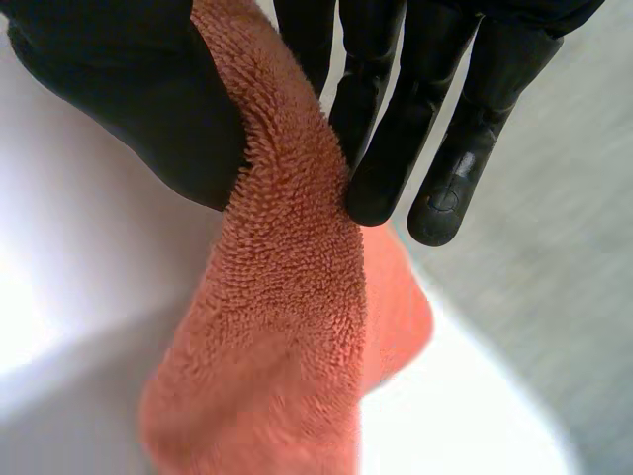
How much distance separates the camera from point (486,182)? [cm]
approximately 60.8 centimeters
